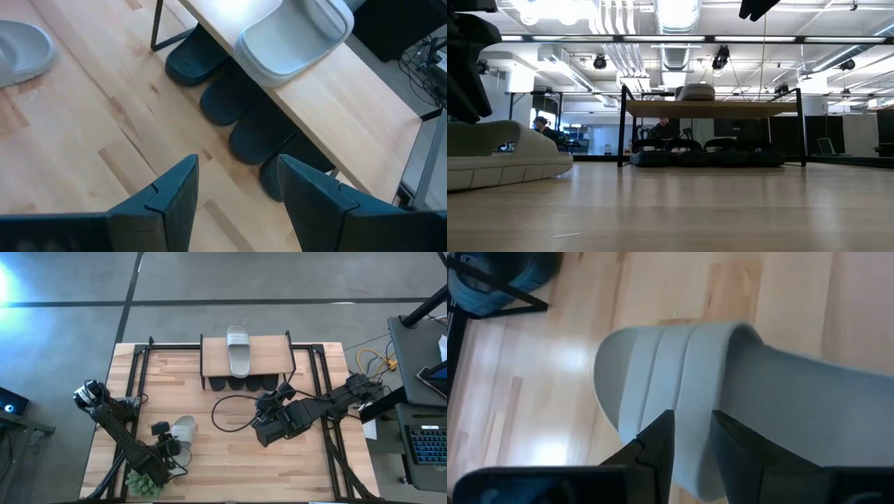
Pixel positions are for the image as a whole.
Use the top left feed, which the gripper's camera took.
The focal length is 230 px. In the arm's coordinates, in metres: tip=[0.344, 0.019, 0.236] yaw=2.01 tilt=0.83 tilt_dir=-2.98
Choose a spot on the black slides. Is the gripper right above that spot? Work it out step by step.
Black slides: at (230, 91)
Where the gripper would land: (179, 206)
Offset right in the image ≈ 0.070 m
Offset up in the image ≈ 0.195 m
Image right, in the arm's axes = (cos(yaw), sin(yaw)) = (cos(2.01), sin(2.01)) = (-0.425, 0.905)
Image up, in the arm's axes = (-sin(yaw), cos(yaw)) = (-0.905, -0.425)
Move = offset right × image right + offset up × image up = 0.070 × (-0.425, 0.905) + 0.195 × (-0.905, -0.425) = (-0.206, -0.020) m
Target = tip + move = (0.344, 0.019) + (-0.206, -0.020) = (0.138, -0.001) m
Distance to move = √((-0.206)² + (-0.020)²) = 0.207 m
Lined up (within 0.02 m)? 0.207 ≥ 0.02, so no
